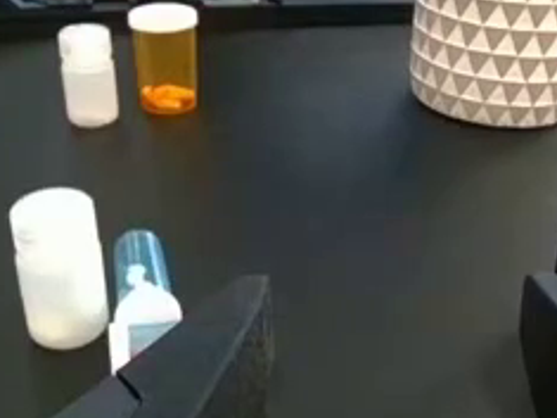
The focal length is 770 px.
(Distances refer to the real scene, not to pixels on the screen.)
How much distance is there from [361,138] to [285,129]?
0.170 ft

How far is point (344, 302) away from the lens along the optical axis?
0.36m

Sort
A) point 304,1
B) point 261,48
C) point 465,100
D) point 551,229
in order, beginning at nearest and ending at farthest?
point 551,229
point 465,100
point 261,48
point 304,1

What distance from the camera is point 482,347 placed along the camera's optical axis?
327mm

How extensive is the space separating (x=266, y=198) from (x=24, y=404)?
182 mm

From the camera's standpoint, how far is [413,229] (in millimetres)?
411

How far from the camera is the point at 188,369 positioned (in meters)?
0.08

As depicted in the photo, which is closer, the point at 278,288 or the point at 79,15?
the point at 278,288

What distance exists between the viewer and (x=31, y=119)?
1.743 feet

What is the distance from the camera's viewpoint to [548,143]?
501 millimetres

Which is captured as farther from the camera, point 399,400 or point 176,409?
point 399,400

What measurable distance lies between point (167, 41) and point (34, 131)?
0.342 ft

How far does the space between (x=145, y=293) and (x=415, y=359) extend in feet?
0.38

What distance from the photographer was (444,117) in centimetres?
53.6

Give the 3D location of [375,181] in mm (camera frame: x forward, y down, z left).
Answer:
(456, -17, -59)

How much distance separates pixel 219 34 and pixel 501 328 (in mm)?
439

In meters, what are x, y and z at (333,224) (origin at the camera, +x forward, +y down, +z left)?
(0.416, 0.008, -0.030)

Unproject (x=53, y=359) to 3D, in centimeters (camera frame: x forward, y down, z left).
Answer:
(32.6, 6.1, 9.1)

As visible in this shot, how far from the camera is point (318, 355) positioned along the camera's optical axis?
1.070 feet

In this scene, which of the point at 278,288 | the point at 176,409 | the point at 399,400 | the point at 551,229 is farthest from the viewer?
the point at 551,229

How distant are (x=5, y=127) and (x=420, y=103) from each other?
287 millimetres

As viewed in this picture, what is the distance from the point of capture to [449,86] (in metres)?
0.52

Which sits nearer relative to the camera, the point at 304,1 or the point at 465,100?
the point at 465,100
